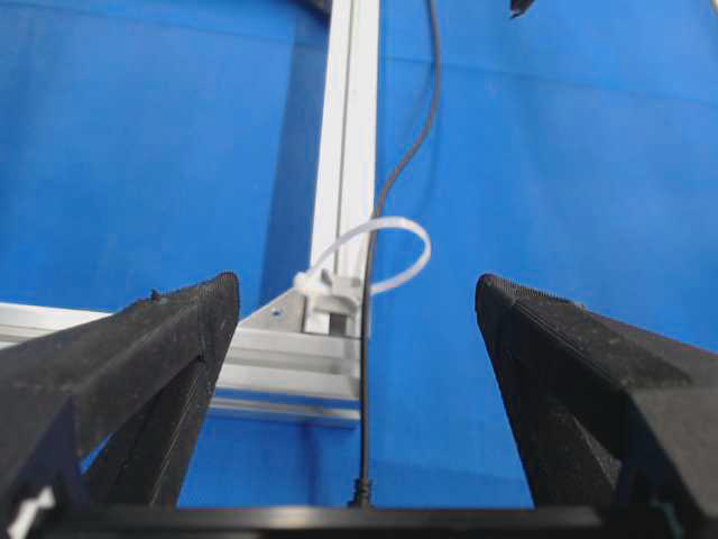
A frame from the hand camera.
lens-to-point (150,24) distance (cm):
46.4
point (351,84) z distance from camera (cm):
42.0
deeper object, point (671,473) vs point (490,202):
point (490,202)
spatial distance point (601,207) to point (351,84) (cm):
16.6
